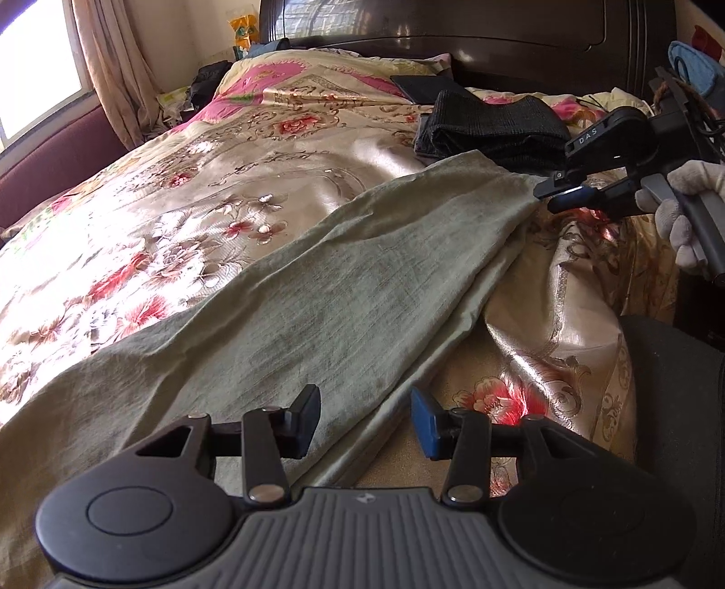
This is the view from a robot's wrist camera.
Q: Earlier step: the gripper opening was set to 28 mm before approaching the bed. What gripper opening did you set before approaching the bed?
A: 28 mm
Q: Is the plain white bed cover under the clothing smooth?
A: The bed cover isn't plain white; it's a shiny beige with a pink and red floral pattern, and it has wrinkles.
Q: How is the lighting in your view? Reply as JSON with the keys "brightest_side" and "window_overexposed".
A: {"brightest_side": "left", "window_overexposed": true}
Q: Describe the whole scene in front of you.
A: A pair of grey-green pants is laid out across a bed with a shiny, floral-patterned cover, and dark folded fabric lies near its far end. A second gripper reaches in from the right, close to the end of the pants, with a grey-gloved hand beside it. Behind the bed are a dark, glossy headboard and, on the left, a bright window with a curtain.
Q: Tell me the distance from the viewpoint to the dark wooden headboard at (476, 41). Use centimeters. Use a full sentence.
A: Seen from the camera, the dark wooden headboard at (476, 41) lies at a depth of 66.6 cm.
